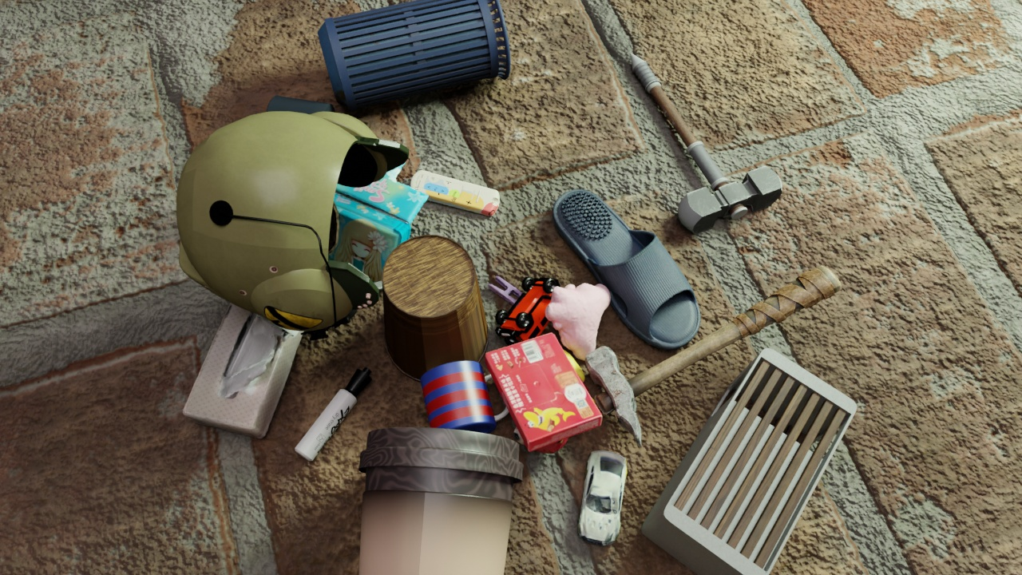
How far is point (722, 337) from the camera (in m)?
0.842
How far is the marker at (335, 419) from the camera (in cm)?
87.1
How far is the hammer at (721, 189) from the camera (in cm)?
106.6
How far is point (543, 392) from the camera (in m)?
0.824
